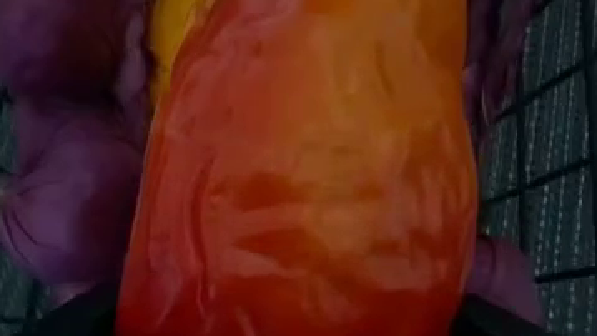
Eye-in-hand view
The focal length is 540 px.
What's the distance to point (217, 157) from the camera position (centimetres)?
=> 7.5
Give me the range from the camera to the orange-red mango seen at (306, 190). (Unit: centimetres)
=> 7.2
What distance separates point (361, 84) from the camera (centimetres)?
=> 7.9
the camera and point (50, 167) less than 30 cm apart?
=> Yes
